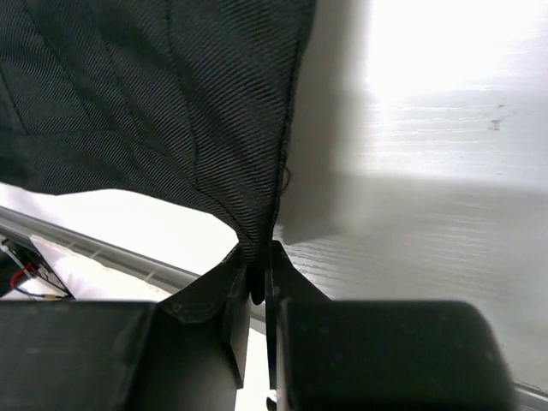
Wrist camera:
Q1. Could you estimate how far the clothing at pixel 154,103 is from the camera?
A1. About 13.7 cm.

Q2. What depth would a depth sensor at the camera report for the spot at pixel 158,105?
A2. Somewhere near 13.7 cm.

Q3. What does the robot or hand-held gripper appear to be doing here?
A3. It appears to be gripping a piece of dark fabric by its edge, perhaps to move or fold it.

Q4. Along the viewing direction, how far away is the spot at pixel 77,48?
A4. 14.9 cm or so.

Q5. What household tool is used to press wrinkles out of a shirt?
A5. An iron

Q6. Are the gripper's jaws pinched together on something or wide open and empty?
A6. Pinched together on something

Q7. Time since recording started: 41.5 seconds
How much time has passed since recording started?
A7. 41.5 seconds have passed since recording started.

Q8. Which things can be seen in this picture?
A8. A dark stitched cloth, black gripper jaws, a pale shiny surface, a grey rail and some wires are in view.

Q9. From the camera's viewpoint, is the table at pixel 428,171 closer in than the rail at pixel 103,253? Return a boolean.
A9. True

